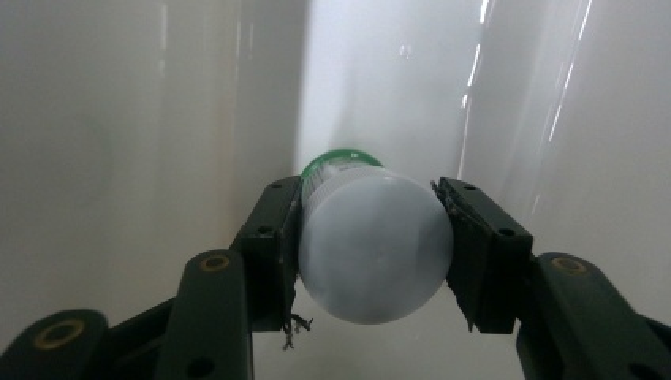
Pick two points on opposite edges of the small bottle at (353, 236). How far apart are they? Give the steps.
Actual size ≈ 3.9 cm
Edge pixels: (299, 233), (452, 242)
Size in the image = √((452 − 299)² + (242 − 233)²) = 153 px
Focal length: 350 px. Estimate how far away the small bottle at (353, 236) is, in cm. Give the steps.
Distance from the camera = focal length × actual size / size in the image = 350 × 3.9 / 153 = 8.9 cm
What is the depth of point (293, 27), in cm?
15.0
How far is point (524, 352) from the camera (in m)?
0.070
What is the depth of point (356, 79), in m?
0.157
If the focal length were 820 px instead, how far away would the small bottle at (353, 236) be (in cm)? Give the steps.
Distance from the camera = focal length × actual size / size in the image = 820 × 3.9 / 153 = 20.9 cm
